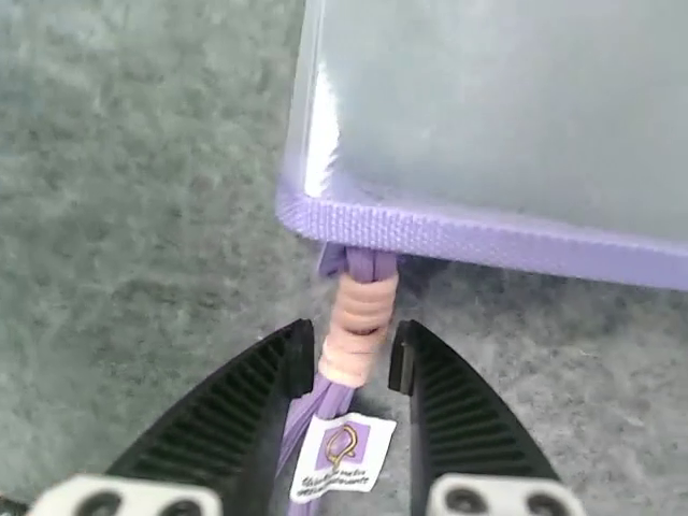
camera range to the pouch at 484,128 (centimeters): 12.7
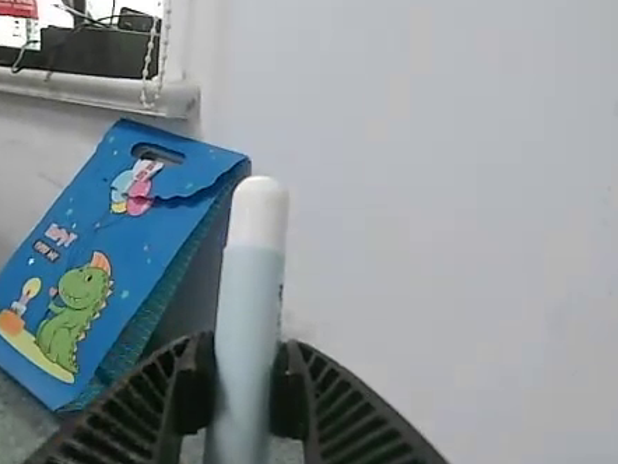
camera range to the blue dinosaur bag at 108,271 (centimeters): 55.8
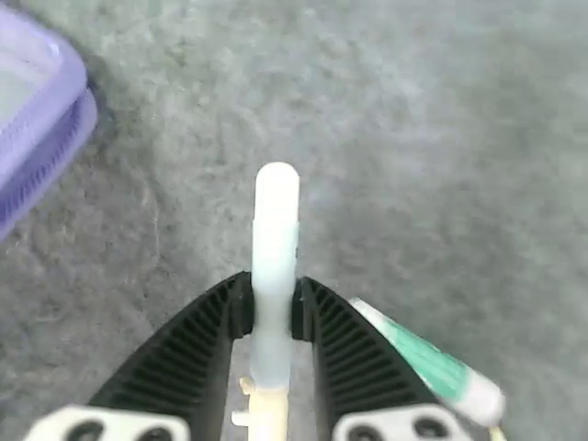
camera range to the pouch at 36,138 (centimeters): 12.5
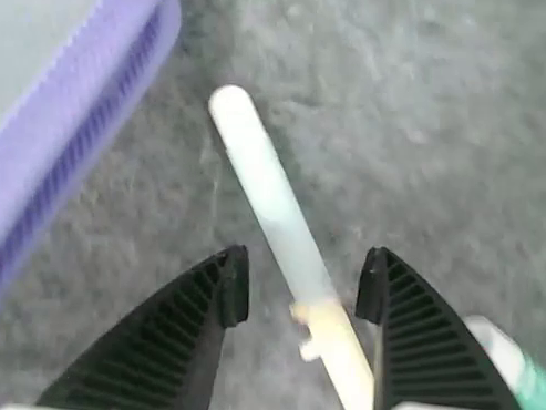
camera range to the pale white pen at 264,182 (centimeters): 13.4
